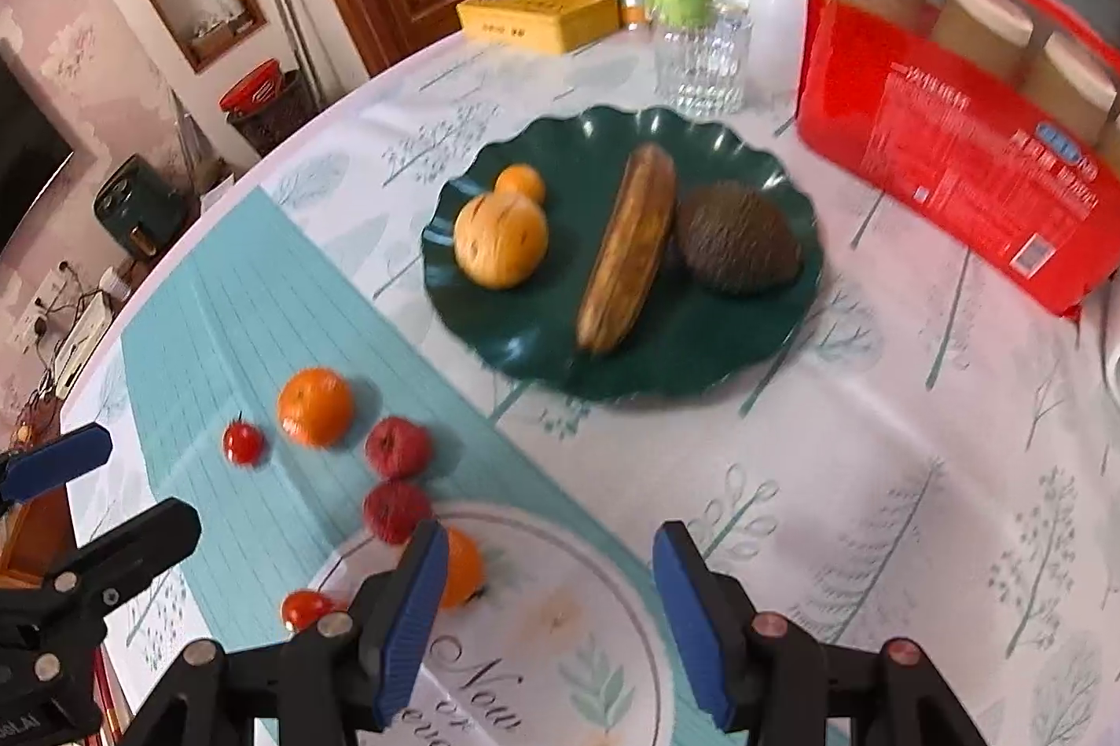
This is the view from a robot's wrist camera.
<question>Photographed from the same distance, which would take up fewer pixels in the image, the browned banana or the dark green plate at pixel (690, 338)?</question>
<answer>the browned banana</answer>
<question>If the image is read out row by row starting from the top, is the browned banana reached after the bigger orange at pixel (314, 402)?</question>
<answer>no</answer>
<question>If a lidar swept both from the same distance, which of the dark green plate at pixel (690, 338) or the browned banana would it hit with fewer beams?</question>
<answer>the browned banana</answer>
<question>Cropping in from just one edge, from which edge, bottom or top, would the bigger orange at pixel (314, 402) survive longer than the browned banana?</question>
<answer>top</answer>
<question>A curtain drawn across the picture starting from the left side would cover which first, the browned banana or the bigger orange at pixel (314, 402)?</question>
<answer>the bigger orange</answer>
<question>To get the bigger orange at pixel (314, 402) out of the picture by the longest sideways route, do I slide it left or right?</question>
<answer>right</answer>
